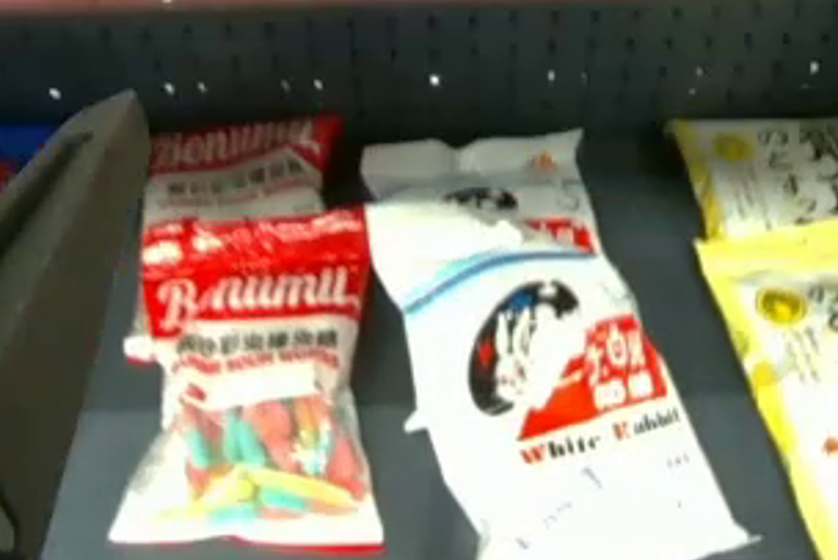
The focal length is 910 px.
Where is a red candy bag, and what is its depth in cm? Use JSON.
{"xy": [254, 470], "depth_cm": 38.5}
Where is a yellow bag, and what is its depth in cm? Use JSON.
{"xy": [800, 288], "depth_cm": 44.4}
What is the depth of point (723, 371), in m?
0.436
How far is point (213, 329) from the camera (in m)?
0.417
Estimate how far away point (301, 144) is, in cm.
49.2
